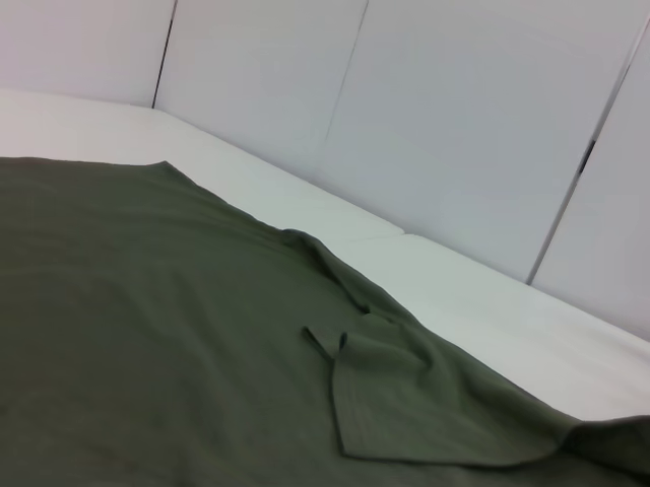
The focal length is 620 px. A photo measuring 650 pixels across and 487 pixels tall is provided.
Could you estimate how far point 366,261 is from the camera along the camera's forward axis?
0.720 meters

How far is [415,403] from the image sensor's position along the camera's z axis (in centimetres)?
42.9

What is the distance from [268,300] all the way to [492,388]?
18.9cm

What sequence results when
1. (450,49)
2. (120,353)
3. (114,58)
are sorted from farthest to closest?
(114,58) → (450,49) → (120,353)

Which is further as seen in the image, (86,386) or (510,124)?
(510,124)

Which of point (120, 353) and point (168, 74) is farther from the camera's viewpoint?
point (168, 74)

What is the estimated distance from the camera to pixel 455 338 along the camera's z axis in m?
0.575

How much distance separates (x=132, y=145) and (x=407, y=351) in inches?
22.17

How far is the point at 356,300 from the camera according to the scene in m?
0.562

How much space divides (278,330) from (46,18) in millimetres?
752

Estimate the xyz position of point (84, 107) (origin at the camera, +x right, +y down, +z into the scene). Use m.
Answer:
(-0.377, -0.228, 1.009)

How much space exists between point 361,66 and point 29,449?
2.636 feet

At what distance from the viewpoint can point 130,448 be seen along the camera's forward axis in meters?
0.302

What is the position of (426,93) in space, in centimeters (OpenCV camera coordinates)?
(15.8, -22.6, 90.9)

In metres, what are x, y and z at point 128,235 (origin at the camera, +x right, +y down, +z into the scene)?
(-0.171, -0.011, 0.560)

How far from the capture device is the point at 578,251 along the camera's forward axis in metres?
0.816

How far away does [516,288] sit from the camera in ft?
2.665

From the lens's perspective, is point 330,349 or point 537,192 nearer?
point 330,349

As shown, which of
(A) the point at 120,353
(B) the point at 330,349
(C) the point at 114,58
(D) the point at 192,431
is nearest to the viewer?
(D) the point at 192,431

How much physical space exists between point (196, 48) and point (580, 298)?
0.784 metres

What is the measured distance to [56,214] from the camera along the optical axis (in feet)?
1.822

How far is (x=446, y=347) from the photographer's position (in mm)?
503

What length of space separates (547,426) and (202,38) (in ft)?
3.095
